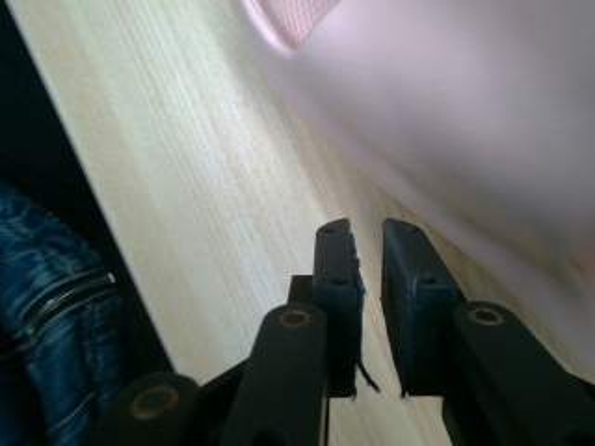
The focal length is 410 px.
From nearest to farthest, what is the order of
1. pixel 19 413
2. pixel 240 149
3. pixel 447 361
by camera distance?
pixel 447 361
pixel 240 149
pixel 19 413

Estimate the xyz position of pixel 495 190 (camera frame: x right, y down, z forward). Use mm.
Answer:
(61, -10, 120)

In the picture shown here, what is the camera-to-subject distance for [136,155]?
16.6cm

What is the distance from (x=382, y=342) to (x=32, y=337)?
195mm

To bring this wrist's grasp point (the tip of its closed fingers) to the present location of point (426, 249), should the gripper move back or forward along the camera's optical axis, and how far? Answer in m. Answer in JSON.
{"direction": "back", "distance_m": 0.027}

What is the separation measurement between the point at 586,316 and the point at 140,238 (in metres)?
0.166

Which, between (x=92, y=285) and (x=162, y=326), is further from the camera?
(x=92, y=285)

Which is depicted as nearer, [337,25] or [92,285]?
[337,25]

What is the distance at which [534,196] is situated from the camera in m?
0.116

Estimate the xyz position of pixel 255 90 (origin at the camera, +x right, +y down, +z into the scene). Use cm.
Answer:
(-1.5, -5.1, 15.5)

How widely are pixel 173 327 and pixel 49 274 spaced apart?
11.7 centimetres

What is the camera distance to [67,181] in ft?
0.823

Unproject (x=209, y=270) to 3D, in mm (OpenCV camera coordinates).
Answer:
(-34, 19, 164)

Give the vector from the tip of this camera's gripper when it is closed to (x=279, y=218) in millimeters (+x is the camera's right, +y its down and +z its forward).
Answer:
(-26, -8, 46)

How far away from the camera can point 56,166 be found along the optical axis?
24.9cm

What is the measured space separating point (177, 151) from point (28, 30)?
7.8 cm

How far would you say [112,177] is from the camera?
6.65 inches

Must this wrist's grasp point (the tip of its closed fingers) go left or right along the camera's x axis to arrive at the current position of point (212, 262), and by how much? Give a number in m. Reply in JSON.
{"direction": "left", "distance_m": 0.052}

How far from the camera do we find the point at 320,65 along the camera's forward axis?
5.48 inches

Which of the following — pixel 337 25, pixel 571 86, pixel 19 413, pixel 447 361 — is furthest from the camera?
pixel 19 413

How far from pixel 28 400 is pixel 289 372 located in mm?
228

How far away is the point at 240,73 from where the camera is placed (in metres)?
0.156

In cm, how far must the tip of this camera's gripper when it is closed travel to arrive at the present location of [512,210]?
5.0

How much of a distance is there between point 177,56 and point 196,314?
0.102 metres

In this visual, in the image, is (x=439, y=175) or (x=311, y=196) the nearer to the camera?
(x=439, y=175)

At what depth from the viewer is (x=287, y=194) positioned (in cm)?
15.6

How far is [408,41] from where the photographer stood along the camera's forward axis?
0.407ft
